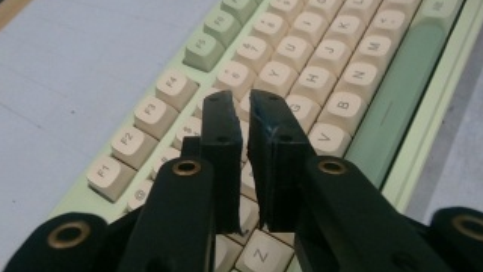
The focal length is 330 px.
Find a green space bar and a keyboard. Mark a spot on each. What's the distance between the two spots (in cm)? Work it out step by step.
Green space bar: pixel (375, 144), depth: about 13.7 cm
Keyboard: pixel (344, 34), depth: about 16.8 cm
Difference in the image plane: about 5.6 cm
Depth difference = 16.8 - 13.7 = 3.1 cm
Total distance = sqrt(difference in the image plane^2 + depth difference^2) = sqrt(5.6^2 + 3.1^2) = 6.4 cm
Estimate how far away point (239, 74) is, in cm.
16.8
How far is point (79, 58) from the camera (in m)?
0.273
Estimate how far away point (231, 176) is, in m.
0.085
